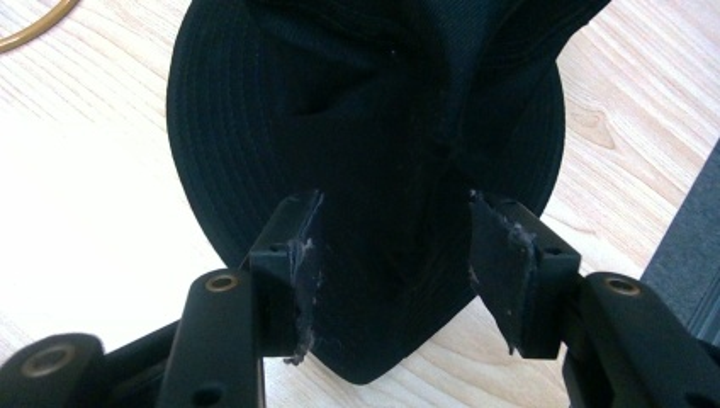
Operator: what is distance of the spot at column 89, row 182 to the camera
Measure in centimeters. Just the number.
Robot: 20.3
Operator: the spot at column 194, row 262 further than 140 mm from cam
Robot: Yes
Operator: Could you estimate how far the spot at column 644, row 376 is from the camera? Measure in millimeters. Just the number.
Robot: 49
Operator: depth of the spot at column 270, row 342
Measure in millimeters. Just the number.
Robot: 78
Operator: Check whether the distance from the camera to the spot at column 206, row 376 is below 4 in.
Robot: Yes
